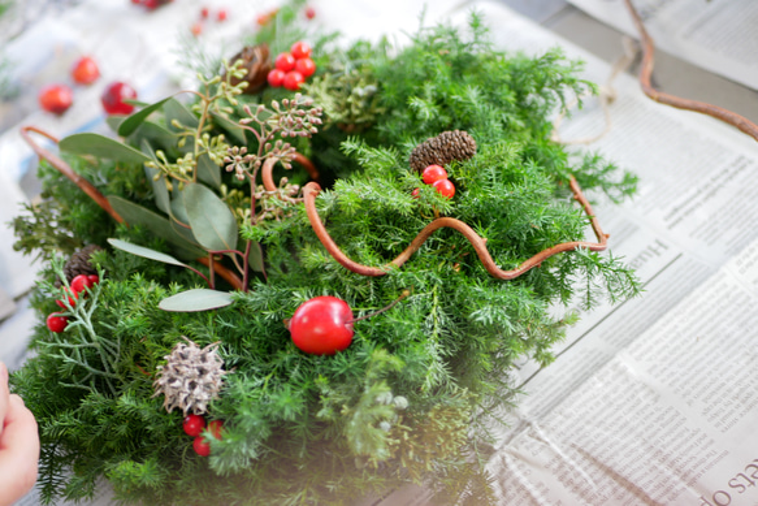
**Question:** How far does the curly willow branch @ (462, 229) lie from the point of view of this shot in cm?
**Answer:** 25.8

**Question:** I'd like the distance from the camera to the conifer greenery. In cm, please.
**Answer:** 27.8

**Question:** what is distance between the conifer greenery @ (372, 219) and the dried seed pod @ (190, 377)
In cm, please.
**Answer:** 10.7

